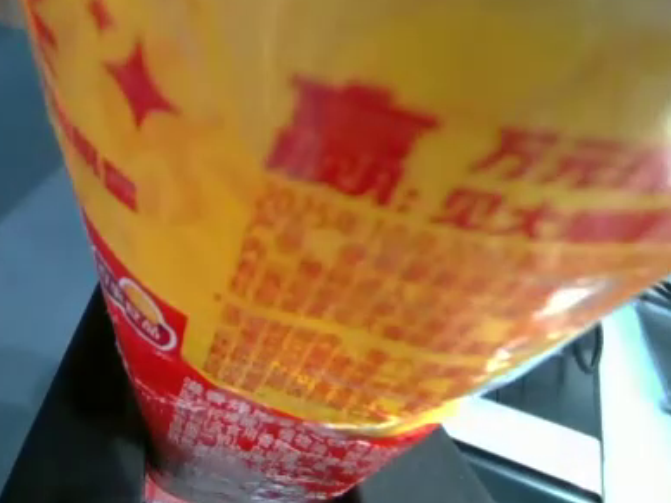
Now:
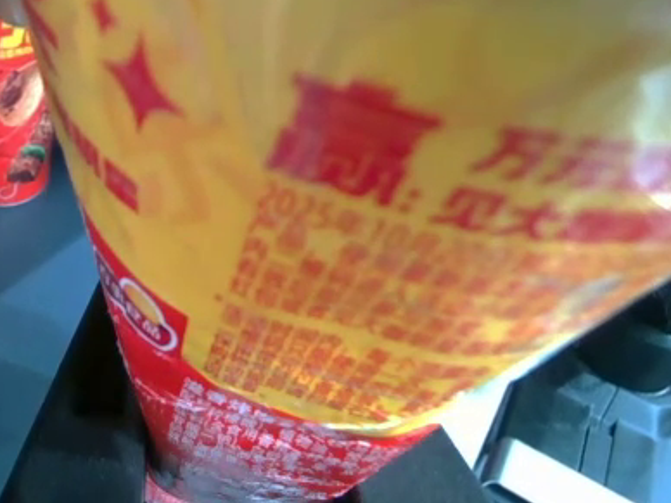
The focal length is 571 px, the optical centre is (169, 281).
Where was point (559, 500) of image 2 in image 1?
[480, 432]
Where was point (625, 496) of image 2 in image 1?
[542, 418]
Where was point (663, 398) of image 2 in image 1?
hidden
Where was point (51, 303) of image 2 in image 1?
out of view
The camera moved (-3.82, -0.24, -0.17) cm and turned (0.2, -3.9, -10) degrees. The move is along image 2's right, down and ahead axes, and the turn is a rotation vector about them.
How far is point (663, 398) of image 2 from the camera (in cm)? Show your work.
Match in image 1: hidden, so can't triangulate
Depth by eye ≈ 42.0 cm
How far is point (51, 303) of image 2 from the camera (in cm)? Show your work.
Match in image 1: out of view, so can't triangulate
Depth by eye ≈ 28.8 cm
